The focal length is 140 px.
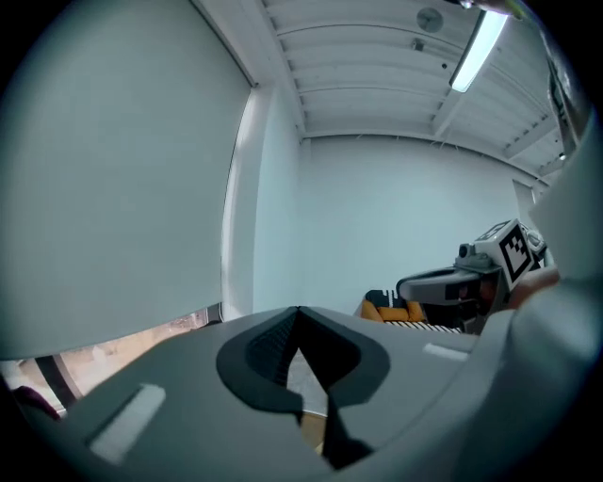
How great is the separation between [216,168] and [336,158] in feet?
4.898

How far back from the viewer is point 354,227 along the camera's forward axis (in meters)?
1.581

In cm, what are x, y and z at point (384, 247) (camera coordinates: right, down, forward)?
(96.0, 9.9, 149.2)

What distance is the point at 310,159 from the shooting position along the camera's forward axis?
1.733m

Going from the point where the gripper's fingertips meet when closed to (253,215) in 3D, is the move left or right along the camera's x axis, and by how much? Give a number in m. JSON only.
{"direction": "left", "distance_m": 0.269}

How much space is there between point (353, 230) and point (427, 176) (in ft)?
4.044

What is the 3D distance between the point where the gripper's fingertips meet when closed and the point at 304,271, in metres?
1.607

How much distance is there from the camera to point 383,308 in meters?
1.283

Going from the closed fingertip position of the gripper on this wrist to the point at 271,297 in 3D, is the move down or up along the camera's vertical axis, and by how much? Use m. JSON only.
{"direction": "down", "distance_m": 0.366}

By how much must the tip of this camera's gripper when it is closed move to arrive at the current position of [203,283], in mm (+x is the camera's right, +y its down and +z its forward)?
(-506, 179, 515)

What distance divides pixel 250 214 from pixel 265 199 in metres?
0.149

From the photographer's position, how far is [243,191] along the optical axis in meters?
0.782

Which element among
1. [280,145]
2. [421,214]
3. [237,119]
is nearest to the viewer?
[237,119]

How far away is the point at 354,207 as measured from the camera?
5.213ft

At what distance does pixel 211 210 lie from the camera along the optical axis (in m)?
0.685

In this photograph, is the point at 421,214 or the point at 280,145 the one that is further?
the point at 421,214

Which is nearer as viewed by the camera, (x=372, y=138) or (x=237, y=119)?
(x=237, y=119)

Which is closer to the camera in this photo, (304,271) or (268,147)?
(268,147)

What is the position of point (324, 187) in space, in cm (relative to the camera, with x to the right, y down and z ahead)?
(28.6, -62.6, 167.6)

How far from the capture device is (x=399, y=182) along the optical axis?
4.812 feet

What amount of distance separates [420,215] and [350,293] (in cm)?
127.4

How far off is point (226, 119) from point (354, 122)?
1.648 metres

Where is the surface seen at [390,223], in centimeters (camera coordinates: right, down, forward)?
(103.6, -17.4, 148.6)

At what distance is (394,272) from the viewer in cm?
144.8

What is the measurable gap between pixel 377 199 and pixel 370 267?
0.813 m

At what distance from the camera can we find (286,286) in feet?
4.118

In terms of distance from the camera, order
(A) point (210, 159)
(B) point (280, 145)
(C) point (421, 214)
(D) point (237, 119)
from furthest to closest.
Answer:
(C) point (421, 214) > (B) point (280, 145) > (D) point (237, 119) > (A) point (210, 159)
